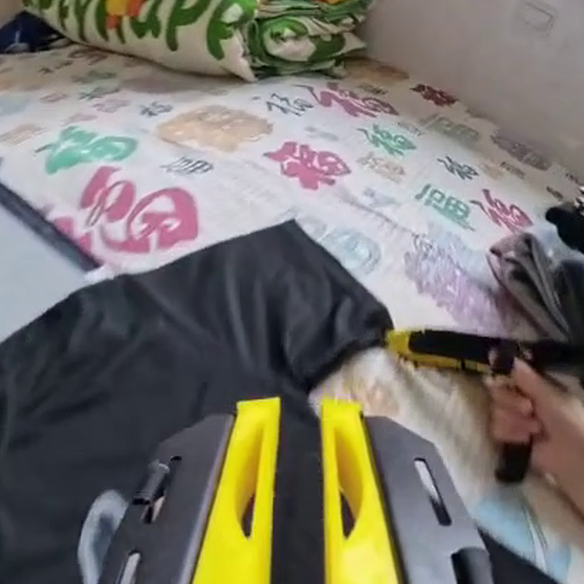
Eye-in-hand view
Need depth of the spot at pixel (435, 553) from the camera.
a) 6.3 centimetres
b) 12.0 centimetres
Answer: a
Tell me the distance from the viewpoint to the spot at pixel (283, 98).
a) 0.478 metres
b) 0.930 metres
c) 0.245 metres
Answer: b
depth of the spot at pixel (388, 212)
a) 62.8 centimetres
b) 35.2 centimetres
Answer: a
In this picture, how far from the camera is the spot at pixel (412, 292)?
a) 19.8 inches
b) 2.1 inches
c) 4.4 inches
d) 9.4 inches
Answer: a
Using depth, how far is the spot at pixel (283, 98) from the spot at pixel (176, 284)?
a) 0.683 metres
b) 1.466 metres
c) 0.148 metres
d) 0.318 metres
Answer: a
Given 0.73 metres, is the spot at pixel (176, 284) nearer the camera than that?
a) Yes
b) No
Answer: a
